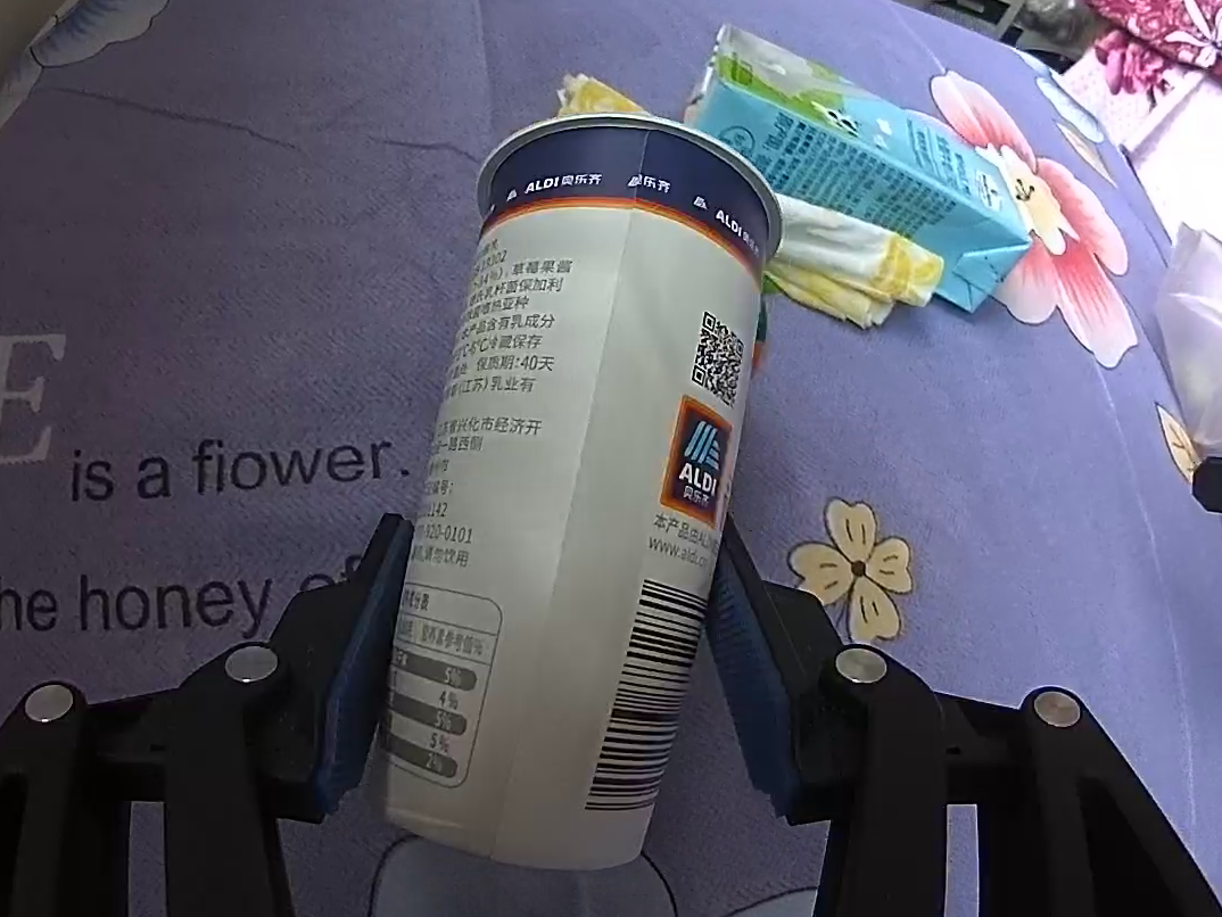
To fit around the paper cup, the fingers should spread 45 millimeters.
